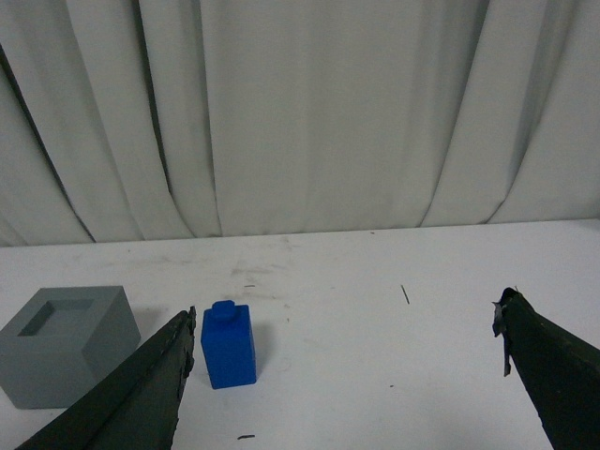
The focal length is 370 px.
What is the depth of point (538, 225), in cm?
64.0
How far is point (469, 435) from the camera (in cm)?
33.0
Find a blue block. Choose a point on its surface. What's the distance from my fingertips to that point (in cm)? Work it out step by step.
Where the fingertips would meet: at (329, 313), depth ≈ 10.0 cm
Blue block: at (230, 348), depth ≈ 34.7 cm
Forward = object depth - fingertip depth = 34.7 - 10.0 = 24.7 cm
Right of the fingertips ≈ -7.3 cm
Down from the fingertips ≈ 8.8 cm
Straight-line distance = √(forward² + right² + down²) = √(24.7² + (-7.3)² + 8.8²) = 27.2 cm
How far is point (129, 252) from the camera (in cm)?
60.1
